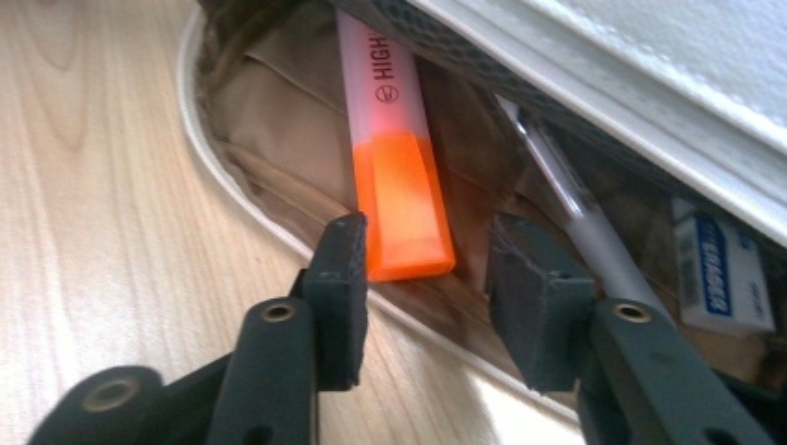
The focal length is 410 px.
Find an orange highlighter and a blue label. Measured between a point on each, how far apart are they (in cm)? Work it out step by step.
Orange highlighter: pixel (399, 186), depth ~ 10.3 cm
Blue label: pixel (719, 279), depth ~ 11.3 cm
Difference in the image plane ~ 9.3 cm
Depth difference = 11.3 - 10.3 = 1.0 cm
Distance = sqrt(difference in the image plane**2 + depth difference**2) = sqrt(9.3**2 + 1.0**2) = 9.4 cm
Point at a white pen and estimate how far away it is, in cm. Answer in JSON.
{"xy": [576, 223], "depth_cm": 12.4}
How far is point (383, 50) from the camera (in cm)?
12.6
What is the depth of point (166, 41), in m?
0.165
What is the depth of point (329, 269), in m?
0.073
